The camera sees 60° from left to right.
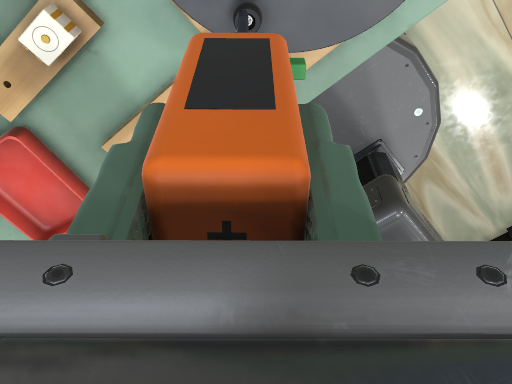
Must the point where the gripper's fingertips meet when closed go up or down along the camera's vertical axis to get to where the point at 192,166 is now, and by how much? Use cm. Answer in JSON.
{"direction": "down", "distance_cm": 1.8}

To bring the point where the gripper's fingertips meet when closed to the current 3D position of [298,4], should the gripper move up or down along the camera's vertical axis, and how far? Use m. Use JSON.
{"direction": "up", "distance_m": 0.115}

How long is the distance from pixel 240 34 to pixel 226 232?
0.335ft

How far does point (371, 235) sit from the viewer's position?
99mm

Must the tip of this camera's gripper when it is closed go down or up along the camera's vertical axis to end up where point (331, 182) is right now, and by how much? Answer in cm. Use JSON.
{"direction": "down", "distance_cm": 2.1}

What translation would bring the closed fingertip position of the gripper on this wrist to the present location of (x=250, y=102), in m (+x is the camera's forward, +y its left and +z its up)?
(-0.034, -0.006, 0.002)

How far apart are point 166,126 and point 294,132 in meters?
0.034

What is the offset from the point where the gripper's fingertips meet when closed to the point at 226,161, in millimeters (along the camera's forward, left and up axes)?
(-58, -1, -16)

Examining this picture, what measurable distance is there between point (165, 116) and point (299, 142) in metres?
0.039

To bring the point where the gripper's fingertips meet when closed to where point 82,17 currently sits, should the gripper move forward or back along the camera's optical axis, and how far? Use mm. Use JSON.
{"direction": "forward", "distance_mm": 234}

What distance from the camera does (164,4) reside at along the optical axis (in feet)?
1.322

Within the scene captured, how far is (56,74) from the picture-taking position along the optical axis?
1.452 feet

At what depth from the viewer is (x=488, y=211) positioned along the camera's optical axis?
161.4 centimetres

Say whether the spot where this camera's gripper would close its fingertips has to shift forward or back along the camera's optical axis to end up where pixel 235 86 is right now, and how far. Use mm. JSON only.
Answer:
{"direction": "back", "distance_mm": 25}

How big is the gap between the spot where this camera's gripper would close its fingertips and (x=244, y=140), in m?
0.052

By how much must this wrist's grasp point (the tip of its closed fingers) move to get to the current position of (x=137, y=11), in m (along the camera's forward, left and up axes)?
(0.244, 0.102, 0.143)

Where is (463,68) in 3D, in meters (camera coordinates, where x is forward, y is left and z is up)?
(1.288, -0.607, 0.362)

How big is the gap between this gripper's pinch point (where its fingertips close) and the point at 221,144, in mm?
54

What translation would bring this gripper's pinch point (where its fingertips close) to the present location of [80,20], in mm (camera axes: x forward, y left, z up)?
(236, 151, 131)

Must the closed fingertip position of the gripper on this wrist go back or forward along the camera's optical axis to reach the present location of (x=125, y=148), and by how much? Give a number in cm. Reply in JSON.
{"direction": "back", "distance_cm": 3.3}
